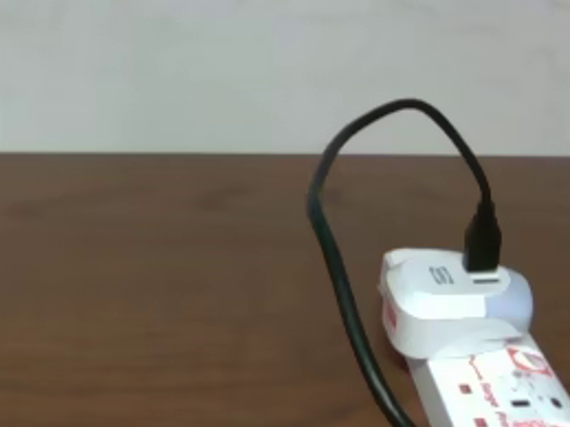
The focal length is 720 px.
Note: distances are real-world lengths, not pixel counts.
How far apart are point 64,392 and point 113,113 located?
311mm

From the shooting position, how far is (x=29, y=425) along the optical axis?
32.4 centimetres

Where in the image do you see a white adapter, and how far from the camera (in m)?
(452, 296), 0.350 m

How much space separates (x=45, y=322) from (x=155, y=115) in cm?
25.6

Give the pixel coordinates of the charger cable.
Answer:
(344, 274)

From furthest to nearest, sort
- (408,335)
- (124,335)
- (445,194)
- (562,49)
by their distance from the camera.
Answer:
(562,49), (445,194), (124,335), (408,335)

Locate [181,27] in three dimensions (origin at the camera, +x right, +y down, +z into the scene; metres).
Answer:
(-0.082, -0.146, 0.577)

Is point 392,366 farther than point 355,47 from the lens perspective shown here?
No

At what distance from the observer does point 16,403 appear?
0.337 meters

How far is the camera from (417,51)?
605mm

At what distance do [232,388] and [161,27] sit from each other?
0.331 m

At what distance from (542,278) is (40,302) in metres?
0.312

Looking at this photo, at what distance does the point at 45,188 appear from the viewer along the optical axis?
0.548 m

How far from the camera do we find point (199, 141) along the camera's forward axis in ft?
2.044

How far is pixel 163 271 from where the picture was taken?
449mm

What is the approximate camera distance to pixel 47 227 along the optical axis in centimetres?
49.4

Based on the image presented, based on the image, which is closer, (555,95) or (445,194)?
(445,194)

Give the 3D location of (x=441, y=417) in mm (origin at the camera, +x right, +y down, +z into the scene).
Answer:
(71, 93, 321)

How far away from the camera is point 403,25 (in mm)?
594
